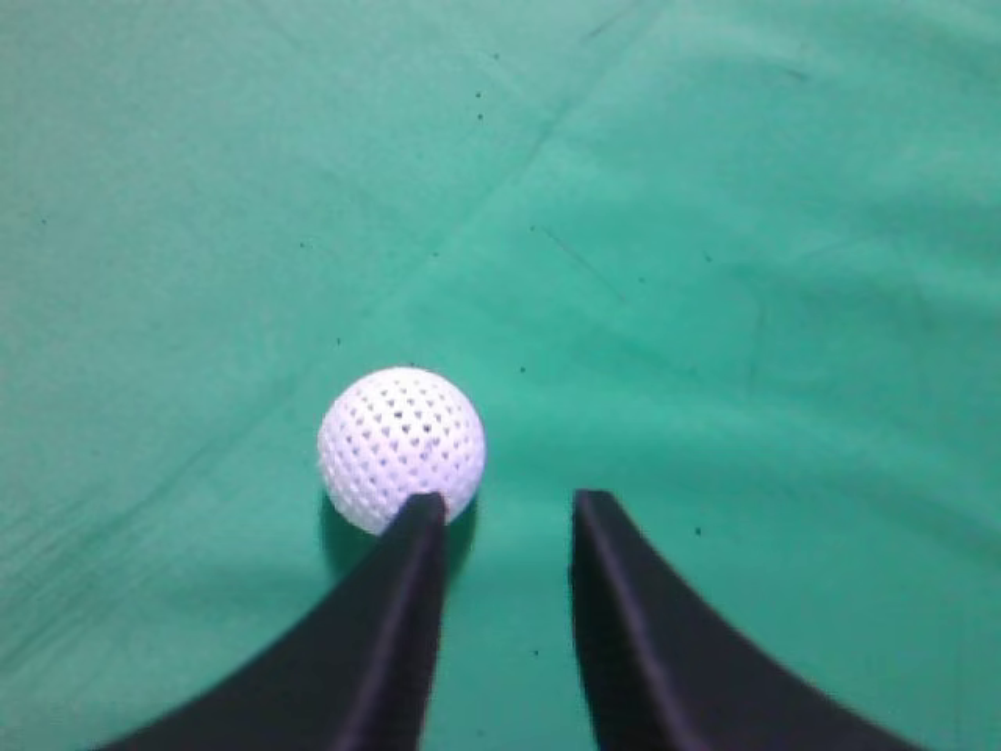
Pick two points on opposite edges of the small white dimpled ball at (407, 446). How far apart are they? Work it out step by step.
Physical size ≈ 3.8 cm
Opposite edges: (319, 463), (484, 432)
Size in the image = √((484 - 319)² + (463 - 432)²) = 168 px
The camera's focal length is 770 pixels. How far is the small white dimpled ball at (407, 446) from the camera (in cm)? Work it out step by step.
Distance = focal length · physical size / size in the image = 770 · 3.8 / 168 = 17.4 cm
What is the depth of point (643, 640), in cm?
7.9
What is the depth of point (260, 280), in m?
0.206
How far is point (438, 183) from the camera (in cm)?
21.1
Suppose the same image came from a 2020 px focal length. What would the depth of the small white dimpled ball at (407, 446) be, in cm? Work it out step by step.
Distance = focal length · physical size / size in the image = 2020 · 3.8 / 168 = 45.7 cm
